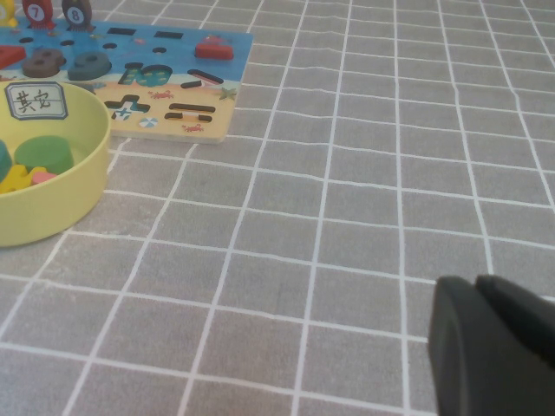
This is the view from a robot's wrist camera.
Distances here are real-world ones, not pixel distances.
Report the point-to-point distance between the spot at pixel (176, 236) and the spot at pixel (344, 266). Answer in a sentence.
Measured in 3D, the distance from the spot at pixel (176, 236) to the spot at pixel (344, 266) is 0.102 metres.
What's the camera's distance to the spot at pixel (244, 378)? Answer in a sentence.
The spot at pixel (244, 378) lies at roughly 0.244 metres from the camera.
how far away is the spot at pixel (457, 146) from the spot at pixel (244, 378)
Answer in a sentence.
Taking depth into account, the spot at pixel (244, 378) and the spot at pixel (457, 146) are 0.243 metres apart.
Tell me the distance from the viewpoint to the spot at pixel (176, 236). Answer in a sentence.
The estimated depth of the spot at pixel (176, 236) from the camera is 0.318 metres.
